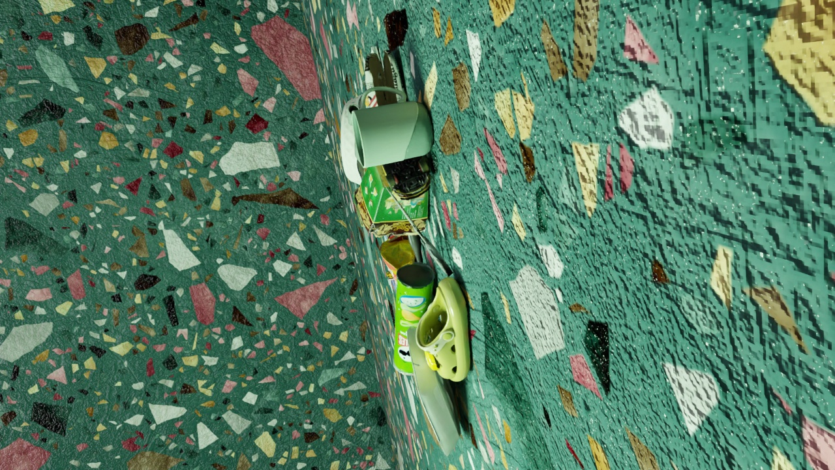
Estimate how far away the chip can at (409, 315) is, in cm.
113.8
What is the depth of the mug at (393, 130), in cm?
88.1
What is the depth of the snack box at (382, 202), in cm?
101.4
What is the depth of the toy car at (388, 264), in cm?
137.6
